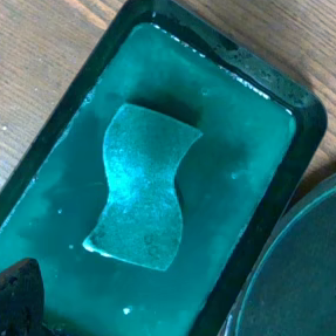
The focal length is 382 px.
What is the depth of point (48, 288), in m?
0.296
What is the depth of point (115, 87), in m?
0.316
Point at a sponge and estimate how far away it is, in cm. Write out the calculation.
Location: (142, 189)
Endpoints: (128, 262), (157, 113)
Apparent span = sqrt((157 - 128)^2 + (262 - 113)^2) = 152 px
Actual span: about 11.5 cm
Distance = focal length * actual span / apparent span = 382 * 11.5 / 152 = 28.9 cm
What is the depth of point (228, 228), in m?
0.327
